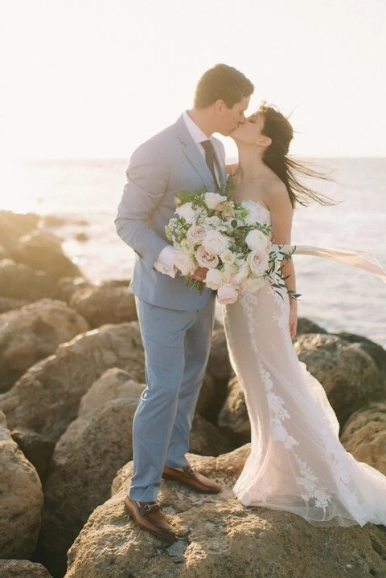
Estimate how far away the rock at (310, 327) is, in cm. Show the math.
Edges: (297, 334), (327, 332)
Actual span ≈ 35.8 cm
Span in pixels = √((327 - 297)² + (334 - 332)²) = 30 px
Focal length ≈ 700 px
Depth = focal length · actual span / span in pixels = 700 · 35.8 / 30 = 835.3 cm
